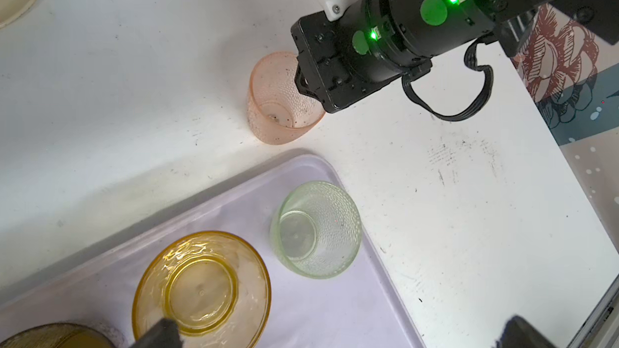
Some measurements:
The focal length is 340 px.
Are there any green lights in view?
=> Yes, there are green lights on the black robot arm.
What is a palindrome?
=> A palindrome is a word or phrase that reads the same forwards and backwards.
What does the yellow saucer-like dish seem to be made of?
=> It seems to be made of clear, tinted glass.
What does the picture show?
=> A black robot arm with green lights reaches over a white table, near a pinkish cup and a pale tray holding a greenish cup and yellow glassware.
You're looking through the wrist camera. How would you move to aim straight at the pale lavender tray seen at (354,342), in meters? Digits only. Count right and down as positive.
=> (0.016, 0.229)
In the direction the gripper is pointing, how far off is the pale lavender tray seen at (354,342), in meters? Digits only.
=> 0.152
